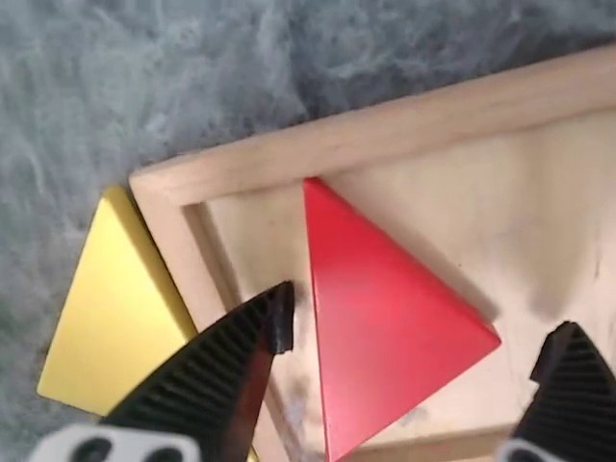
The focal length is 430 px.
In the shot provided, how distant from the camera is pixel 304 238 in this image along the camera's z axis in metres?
0.112

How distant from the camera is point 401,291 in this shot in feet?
0.369

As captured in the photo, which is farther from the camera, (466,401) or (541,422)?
(466,401)

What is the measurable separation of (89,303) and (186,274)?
0.030m

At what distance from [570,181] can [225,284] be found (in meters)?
0.090

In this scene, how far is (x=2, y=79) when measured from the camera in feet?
0.287

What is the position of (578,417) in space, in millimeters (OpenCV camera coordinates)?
(49, 35, 82)

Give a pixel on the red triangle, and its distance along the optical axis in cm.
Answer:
(375, 280), 11.1 cm

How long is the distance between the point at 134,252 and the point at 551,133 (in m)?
0.103

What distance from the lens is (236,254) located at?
11.5 cm

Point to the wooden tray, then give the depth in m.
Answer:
[384, 125], 0.093 m

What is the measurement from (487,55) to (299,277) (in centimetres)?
6.9

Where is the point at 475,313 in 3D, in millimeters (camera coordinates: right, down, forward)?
(43, 22, 119)

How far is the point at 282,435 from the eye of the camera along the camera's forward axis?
0.477ft

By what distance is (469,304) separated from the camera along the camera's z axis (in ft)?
0.390

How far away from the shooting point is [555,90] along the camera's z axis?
9.0 cm

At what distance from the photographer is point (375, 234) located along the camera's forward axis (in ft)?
0.346

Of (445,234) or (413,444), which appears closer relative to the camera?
(445,234)

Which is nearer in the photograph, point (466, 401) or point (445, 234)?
point (445, 234)
